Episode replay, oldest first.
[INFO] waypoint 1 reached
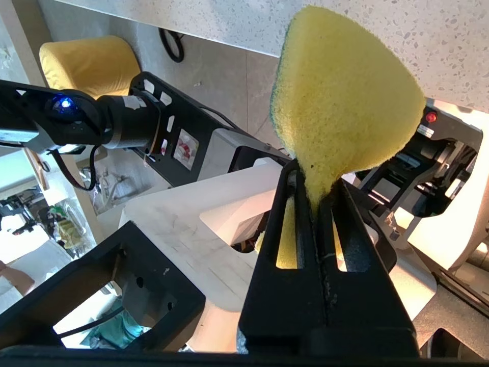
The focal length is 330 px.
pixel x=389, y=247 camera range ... 38.7 cm.
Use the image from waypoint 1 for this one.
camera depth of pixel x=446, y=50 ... 23.5 cm.
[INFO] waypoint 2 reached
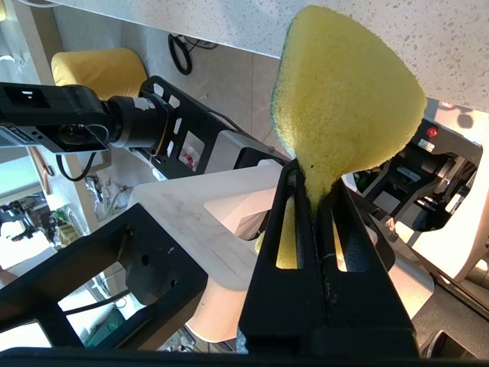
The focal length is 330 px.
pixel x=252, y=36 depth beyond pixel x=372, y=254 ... 30.8 cm.
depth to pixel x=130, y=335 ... 21.6 cm.
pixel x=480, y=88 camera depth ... 24.0 cm.
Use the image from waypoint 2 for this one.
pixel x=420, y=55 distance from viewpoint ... 26.5 cm.
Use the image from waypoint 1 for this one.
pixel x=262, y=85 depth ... 160.5 cm.
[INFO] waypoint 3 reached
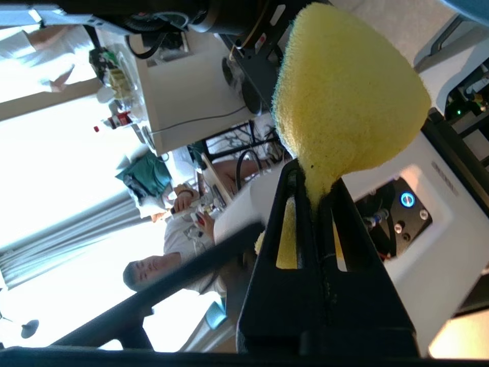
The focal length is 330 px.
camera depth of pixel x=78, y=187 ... 406.4 cm.
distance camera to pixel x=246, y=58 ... 48.6 cm.
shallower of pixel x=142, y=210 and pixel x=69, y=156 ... Pixel x=69, y=156.
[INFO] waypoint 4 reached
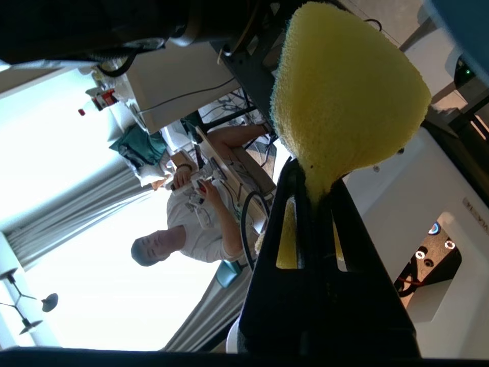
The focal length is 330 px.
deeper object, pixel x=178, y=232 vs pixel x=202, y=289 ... Pixel x=202, y=289.
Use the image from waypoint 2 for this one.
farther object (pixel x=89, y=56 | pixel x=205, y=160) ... Pixel x=89, y=56.
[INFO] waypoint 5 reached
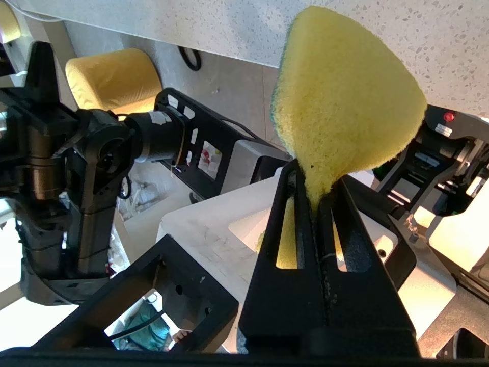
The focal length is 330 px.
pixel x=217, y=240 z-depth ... 30.5 cm.
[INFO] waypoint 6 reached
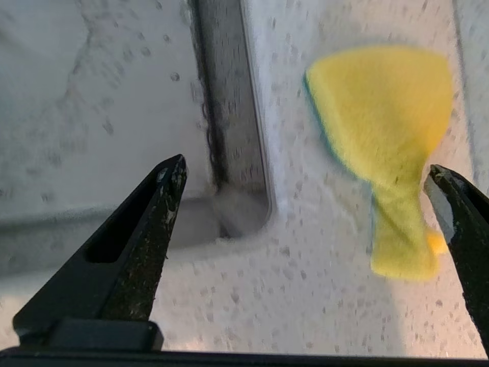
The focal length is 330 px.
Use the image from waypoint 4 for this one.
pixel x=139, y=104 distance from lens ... 146.3 cm.
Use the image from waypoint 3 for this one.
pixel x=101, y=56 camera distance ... 155.6 cm.
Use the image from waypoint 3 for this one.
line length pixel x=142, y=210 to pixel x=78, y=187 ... 76.6 cm.
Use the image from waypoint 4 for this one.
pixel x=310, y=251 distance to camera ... 9.0 cm.
